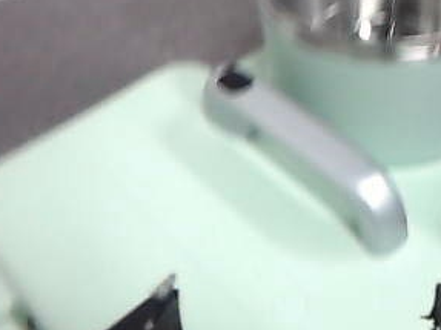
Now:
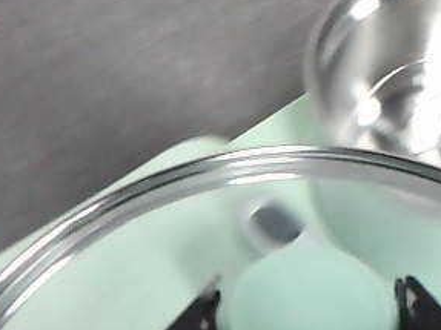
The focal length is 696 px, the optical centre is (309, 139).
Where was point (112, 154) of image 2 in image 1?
hidden
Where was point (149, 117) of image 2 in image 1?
hidden
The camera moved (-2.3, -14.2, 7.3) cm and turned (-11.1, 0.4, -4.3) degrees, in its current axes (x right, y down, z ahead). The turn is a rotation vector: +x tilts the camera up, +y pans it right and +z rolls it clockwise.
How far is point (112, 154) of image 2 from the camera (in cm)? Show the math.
In image 1: hidden, so can't triangulate
Depth by eye ≈ 46.2 cm
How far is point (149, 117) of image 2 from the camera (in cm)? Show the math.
In image 1: hidden, so can't triangulate
Depth by eye ≈ 47.9 cm
